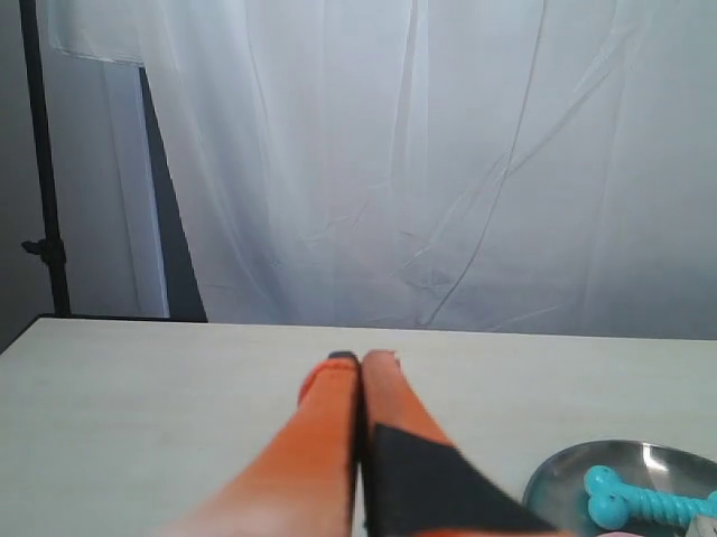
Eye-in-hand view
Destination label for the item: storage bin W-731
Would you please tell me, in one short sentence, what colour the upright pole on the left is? The pole is black.
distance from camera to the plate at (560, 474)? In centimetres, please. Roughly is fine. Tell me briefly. Roughly 52 centimetres from the viewpoint.
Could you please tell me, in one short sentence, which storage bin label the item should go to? The item should go to storage bin W-731.
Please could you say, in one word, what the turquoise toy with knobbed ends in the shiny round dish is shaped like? Bone
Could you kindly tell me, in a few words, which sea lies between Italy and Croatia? The Adriatic Sea
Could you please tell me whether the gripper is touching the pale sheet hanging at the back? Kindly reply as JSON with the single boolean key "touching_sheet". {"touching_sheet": false}
